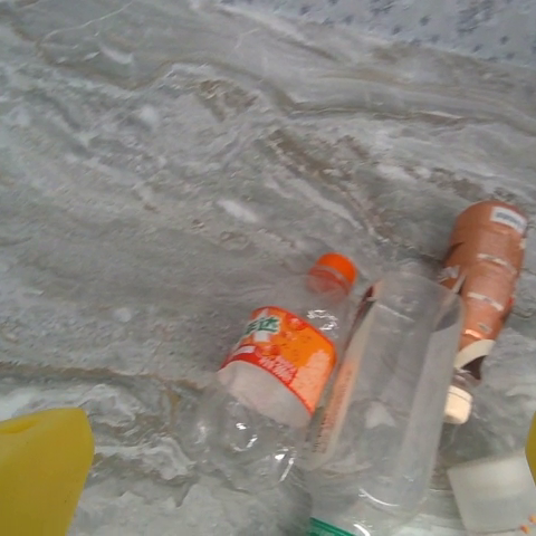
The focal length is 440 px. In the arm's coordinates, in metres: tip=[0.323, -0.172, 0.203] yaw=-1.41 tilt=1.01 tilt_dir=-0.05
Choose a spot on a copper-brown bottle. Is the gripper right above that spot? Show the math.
Copper-brown bottle: pixel (484, 267)
Where the gripper would land: (209, 489)
Offset right in the picture ≈ 0.168 m
Offset up in the picture ≈ 0.138 m
Picture right, in the arm's axes = (cos(yaw), sin(yaw)) = (cos(-1.41), sin(-1.41)) = (0.160, -0.987)
Picture up, in the arm's axes = (-sin(yaw), cos(yaw)) = (0.987, 0.160)
Move = offset right * picture right + offset up * picture up = 0.168 * (0.160, -0.987) + 0.138 * (0.987, 0.160) = (0.163, -0.144) m
Target = tip + move = (0.323, -0.172) + (0.163, -0.144) = (0.486, -0.316) m
Length of the move = sqrt(0.163^2 + (-0.144)^2) = 0.217 m
Lined up (within 0.02 m)? 0.217 >= 0.02, so no
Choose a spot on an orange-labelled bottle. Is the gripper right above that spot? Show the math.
Orange-labelled bottle: pixel (281, 360)
Where the gripper would land: (209, 489)
Offset right in the picture ≈ 0.026 m
Offset up in the picture ≈ 0.060 m
Picture right, in the arm's axes = (cos(yaw), sin(yaw)) = (cos(-1.41), sin(-1.41)) = (0.160, -0.987)
Picture up, in the arm's axes = (-sin(yaw), cos(yaw)) = (0.987, 0.160)
Move = offset right * picture right + offset up * picture up = 0.026 * (0.160, -0.987) + 0.060 * (0.987, 0.160) = (0.063, -0.016) m
Target = tip + move = (0.323, -0.172) + (0.063, -0.016) = (0.386, -0.188) m
Length of the move = sqrt(0.063^2 + (-0.016)^2) = 0.065 m
Lined up (within 0.02 m)? 0.065 >= 0.02, so no
